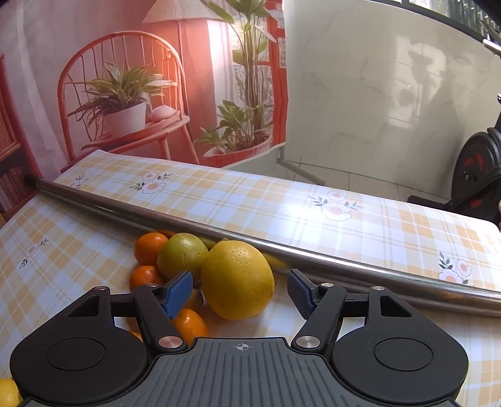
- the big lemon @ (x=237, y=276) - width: 2 inches
